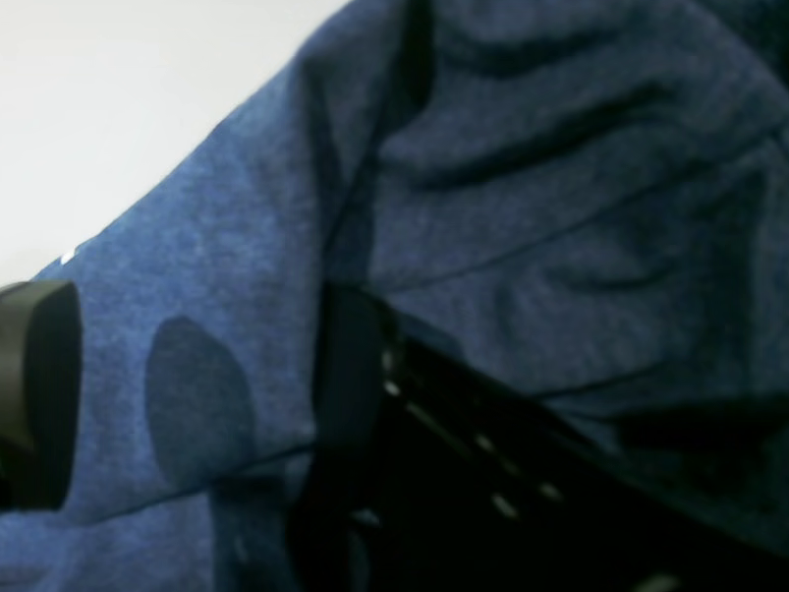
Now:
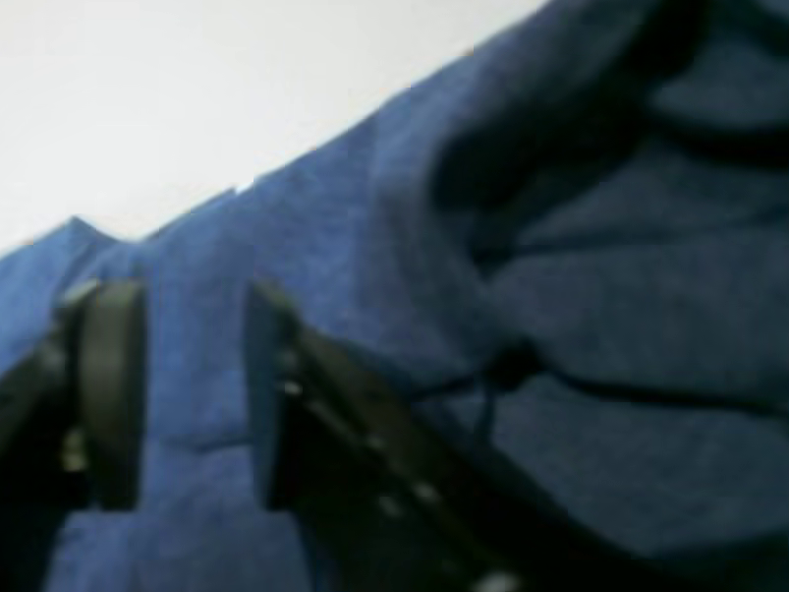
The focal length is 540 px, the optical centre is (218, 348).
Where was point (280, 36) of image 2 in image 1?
[82, 83]
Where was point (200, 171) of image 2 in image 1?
[37, 230]
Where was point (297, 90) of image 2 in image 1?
[107, 137]
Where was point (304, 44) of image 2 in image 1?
[104, 89]
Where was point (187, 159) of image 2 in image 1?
[23, 219]
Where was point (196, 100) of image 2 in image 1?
[19, 158]
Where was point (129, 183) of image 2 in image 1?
out of view
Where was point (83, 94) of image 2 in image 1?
out of view
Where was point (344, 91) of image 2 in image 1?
[148, 132]
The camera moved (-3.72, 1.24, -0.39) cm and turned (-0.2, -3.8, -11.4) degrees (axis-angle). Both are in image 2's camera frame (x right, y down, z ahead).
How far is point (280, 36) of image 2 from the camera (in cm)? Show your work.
In image 1: (82, 83)
Lens distortion: small
With the camera's turn undone = (82, 83) rotated by (0.2, 3.8, 11.4) degrees = (173, 66)
Disparity in x = 173 - 280 = -107 px
Pixels from centre = 173 - 218 = -45 px
Depth = (focal length × move right - pixels from centre × move ahead) / disparity = (540 × (-3.72) - (-45) × (-0.39)) / (-107) = (-2008.8 - 17.55) / (-107) = -2026.35 / (-107) = 18.9 cm
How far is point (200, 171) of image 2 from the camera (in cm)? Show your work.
In image 1: (37, 230)
Lens distortion: small
With the camera's turn undone = (37, 230) rotated by (0.2, 3.8, 11.4) degrees = (102, 201)
Disparity in x = 102 - 200 = -98 px
Pixels from centre = 102 - 218 = -116 px
Depth = (focal length × move right - pixels from centre × move ahead) / disparity = (540 × (-3.72) - (-116) × (-0.39)) / (-98) = (-2008.8 - 45.24) / (-98) = -2054.04 / (-98) = 21.0 cm
